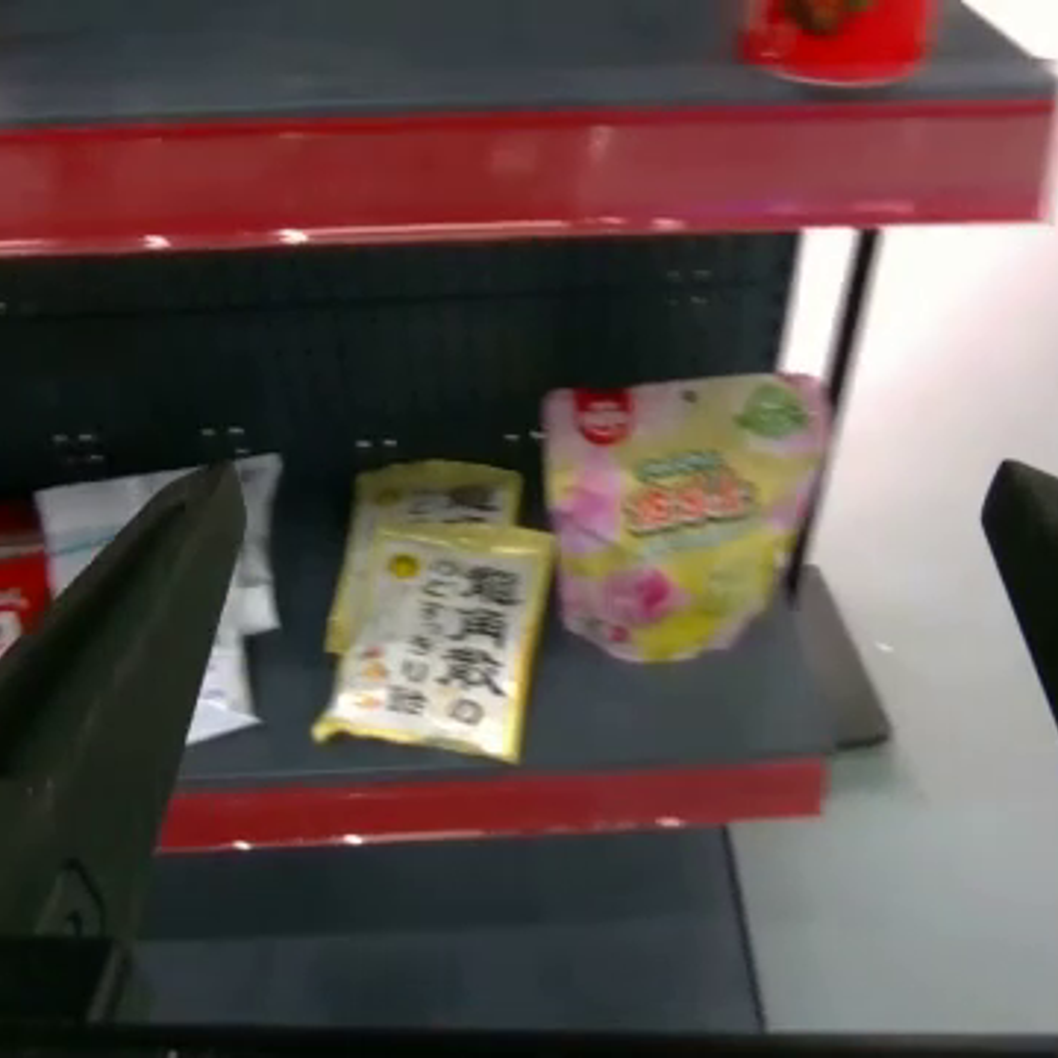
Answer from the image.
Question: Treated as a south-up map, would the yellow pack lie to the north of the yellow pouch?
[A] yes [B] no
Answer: B

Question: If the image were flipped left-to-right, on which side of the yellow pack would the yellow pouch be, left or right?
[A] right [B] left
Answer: A

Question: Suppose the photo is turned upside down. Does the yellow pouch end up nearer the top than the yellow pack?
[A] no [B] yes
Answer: B

